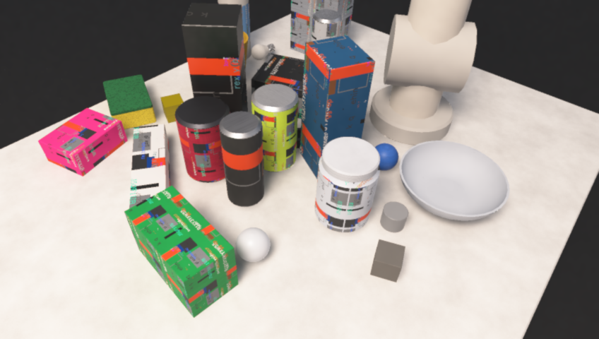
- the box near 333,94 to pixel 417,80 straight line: 186 mm
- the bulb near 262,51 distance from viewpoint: 869 mm
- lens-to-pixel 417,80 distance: 642 mm
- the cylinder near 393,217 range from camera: 556 mm
